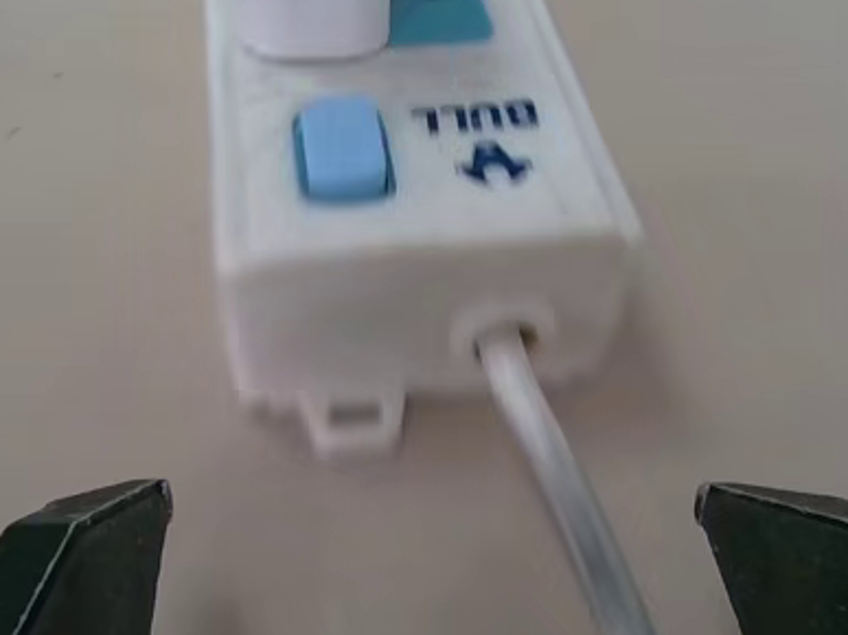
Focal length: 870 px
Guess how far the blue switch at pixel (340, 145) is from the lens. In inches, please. Along the camera's viewing axis, the blue switch at pixel (340, 145) is 4.8 in out.
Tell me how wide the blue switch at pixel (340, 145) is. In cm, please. Side to side, the width of the blue switch at pixel (340, 145) is about 1.3 cm.
